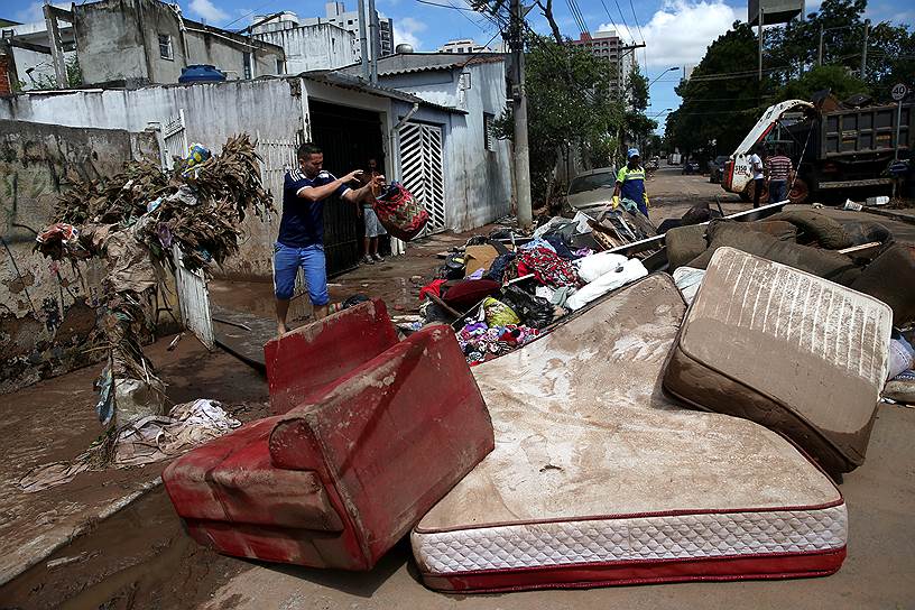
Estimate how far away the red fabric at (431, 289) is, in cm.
684.6
